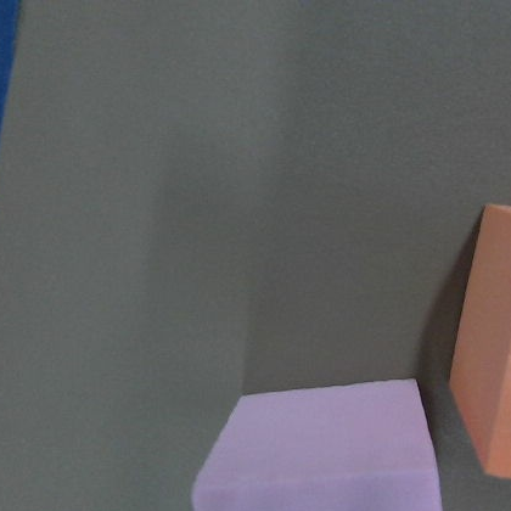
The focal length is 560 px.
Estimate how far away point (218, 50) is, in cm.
17.7
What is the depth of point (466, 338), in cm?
17.5
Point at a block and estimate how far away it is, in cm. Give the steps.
Location: (316, 487)
Edge pixels: (194, 503), (437, 480)
Span in pixels = sqrt((437 - 194)^2 + (503 - 480)^2) = 244 px
Physical span: about 6.2 cm
Distance = focal length * physical span / span in pixels = 560 * 6.2 / 244 = 14.2 cm
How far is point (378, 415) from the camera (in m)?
0.17
